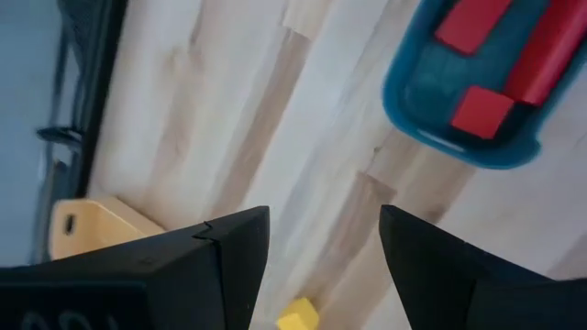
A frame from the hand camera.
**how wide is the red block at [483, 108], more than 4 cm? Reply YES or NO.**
NO

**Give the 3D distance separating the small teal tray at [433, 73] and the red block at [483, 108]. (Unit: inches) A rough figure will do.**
About 2 in.

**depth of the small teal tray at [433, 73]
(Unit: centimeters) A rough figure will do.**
24 cm or so.

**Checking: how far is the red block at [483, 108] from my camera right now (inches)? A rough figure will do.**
The red block at [483, 108] sits about 8 in away.

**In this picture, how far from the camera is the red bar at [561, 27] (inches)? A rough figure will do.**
Its depth is about 7 in.

